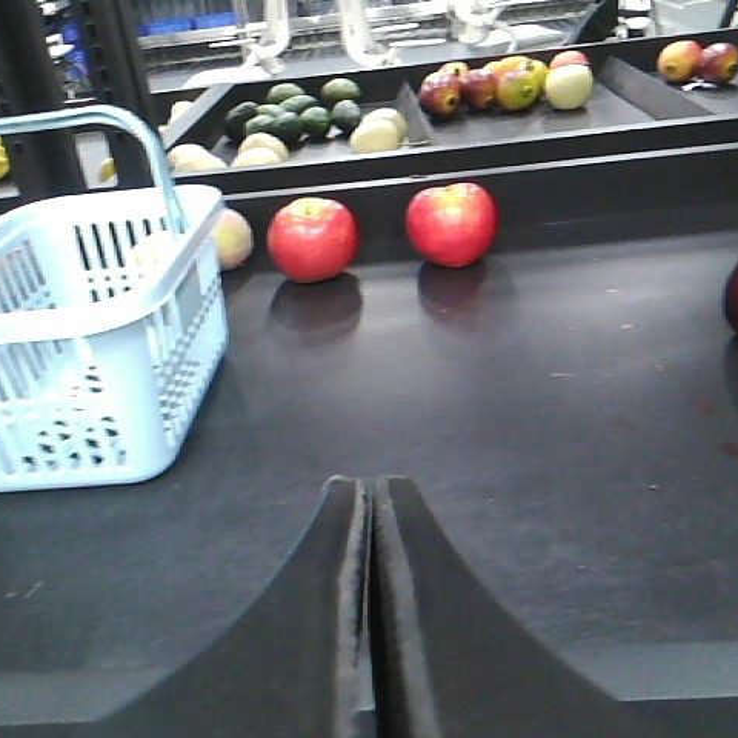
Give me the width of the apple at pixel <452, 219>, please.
About 98 millimeters.
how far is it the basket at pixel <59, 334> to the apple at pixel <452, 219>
About 463 millimeters.
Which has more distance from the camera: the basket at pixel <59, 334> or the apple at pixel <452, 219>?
The apple.
